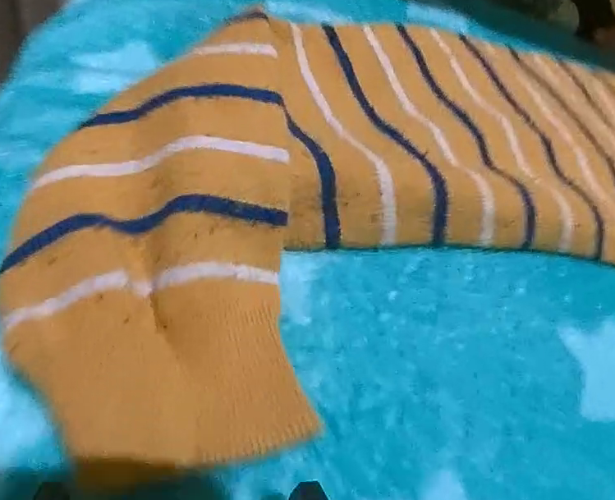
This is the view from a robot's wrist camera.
1. distance from camera to point [422, 417]? Answer in a sentence.
The scene depth at point [422, 417] is 14.5 cm.
2. distance from camera to point [213, 328]? Answer in a sentence.
By my estimate, point [213, 328] is 13.1 cm from the camera.
3. So how far is point [422, 417] from point [213, 328]? Answer in a sentence.
From point [422, 417] to point [213, 328] it is 6.8 cm.
4. Give me the direct distance from point [314, 415] to point [429, 254]. Answer in a sentence.
The real-world distance between point [314, 415] and point [429, 254] is approximately 7.7 cm.
5. How far from the camera would you say point [246, 104] is? Answer in a sentence.
The camera is separated from point [246, 104] by 16.4 cm.
